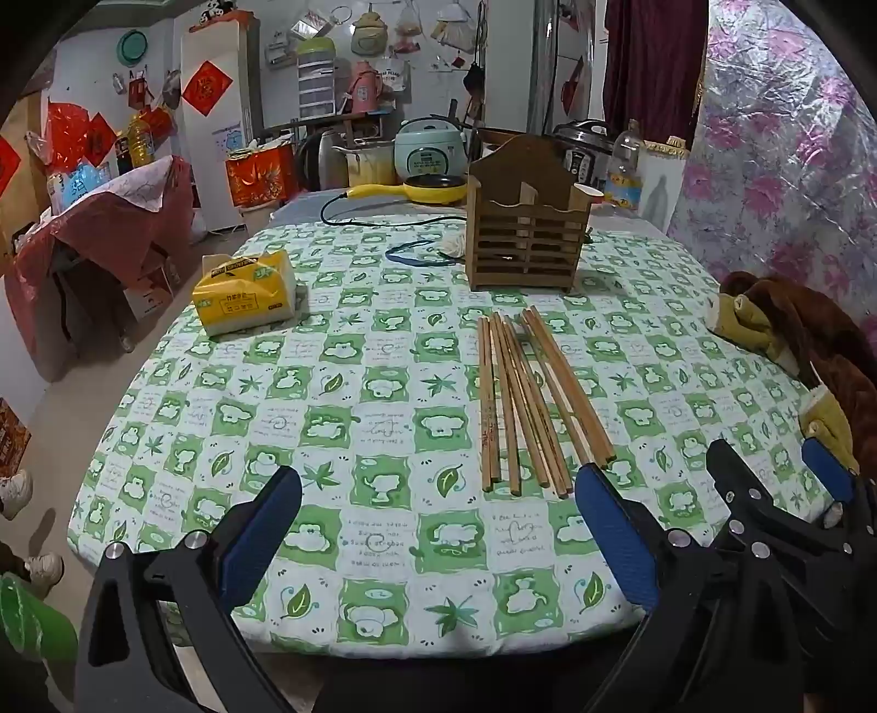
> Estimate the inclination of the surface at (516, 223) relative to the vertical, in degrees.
1
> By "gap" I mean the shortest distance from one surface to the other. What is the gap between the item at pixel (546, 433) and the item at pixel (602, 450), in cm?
2
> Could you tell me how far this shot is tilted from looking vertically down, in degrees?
48
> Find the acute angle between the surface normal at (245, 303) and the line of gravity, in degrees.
83
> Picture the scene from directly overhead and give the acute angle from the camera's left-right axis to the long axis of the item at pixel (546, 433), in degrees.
86
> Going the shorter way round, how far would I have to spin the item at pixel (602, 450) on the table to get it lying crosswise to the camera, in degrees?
81
